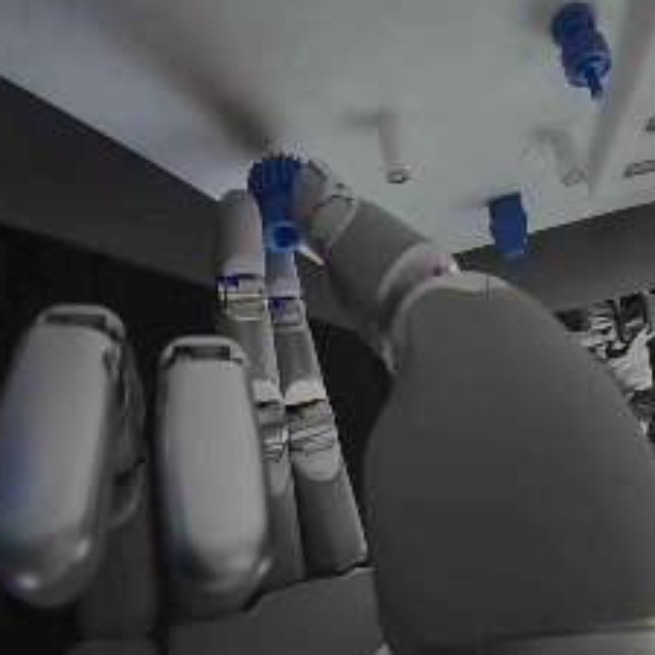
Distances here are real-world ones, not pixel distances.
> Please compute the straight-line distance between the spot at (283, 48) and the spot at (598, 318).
Looks like 69.2 in.
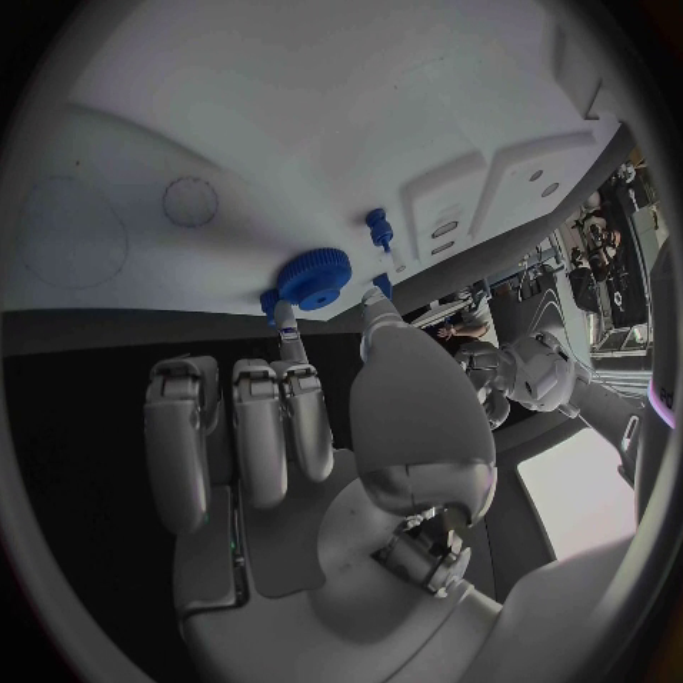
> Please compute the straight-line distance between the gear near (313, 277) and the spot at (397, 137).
Looks like 3.6 in.
